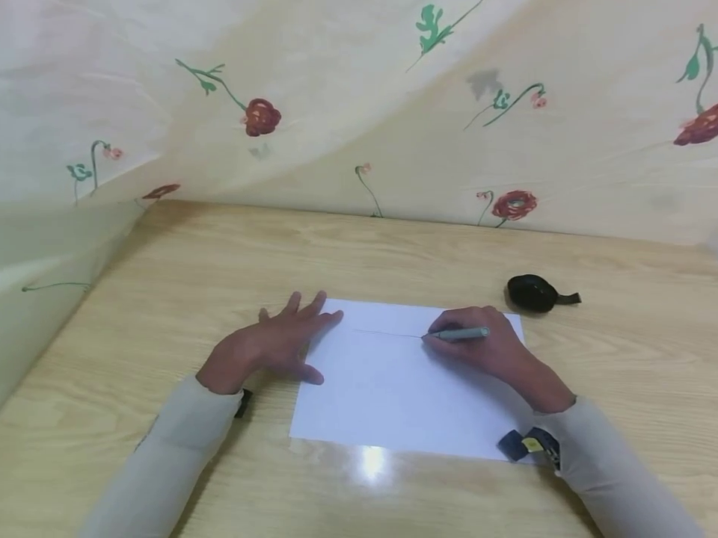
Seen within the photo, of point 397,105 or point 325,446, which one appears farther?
point 397,105

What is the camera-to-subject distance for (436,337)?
45.7 cm

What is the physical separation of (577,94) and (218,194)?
23.53 inches

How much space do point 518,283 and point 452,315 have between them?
0.500 feet

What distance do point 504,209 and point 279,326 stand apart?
438 millimetres

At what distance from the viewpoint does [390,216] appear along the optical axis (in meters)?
0.661

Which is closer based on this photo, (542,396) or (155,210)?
(542,396)

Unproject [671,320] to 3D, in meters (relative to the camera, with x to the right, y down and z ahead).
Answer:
(0.456, 0.084, 0.512)

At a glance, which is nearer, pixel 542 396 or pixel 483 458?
pixel 542 396

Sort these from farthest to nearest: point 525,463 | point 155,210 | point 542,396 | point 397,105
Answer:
point 155,210, point 397,105, point 525,463, point 542,396

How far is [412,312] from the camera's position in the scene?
0.520 meters

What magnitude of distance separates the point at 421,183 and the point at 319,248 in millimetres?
211

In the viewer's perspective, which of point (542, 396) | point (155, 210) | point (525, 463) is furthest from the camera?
point (155, 210)

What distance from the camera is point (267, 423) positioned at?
433 mm

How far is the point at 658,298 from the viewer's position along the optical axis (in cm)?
53.5

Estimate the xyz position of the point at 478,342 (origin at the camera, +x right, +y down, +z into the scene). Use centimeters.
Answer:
(13.8, 9.5, 40.8)

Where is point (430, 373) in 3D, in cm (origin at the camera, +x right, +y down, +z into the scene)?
(9.4, 15.4, 46.6)

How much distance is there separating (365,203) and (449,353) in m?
0.342

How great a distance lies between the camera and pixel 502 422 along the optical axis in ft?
1.401

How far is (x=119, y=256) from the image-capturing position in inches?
23.74

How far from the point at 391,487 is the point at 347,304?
0.258 meters

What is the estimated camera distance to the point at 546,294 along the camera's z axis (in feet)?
1.707

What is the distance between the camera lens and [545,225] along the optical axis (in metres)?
0.616
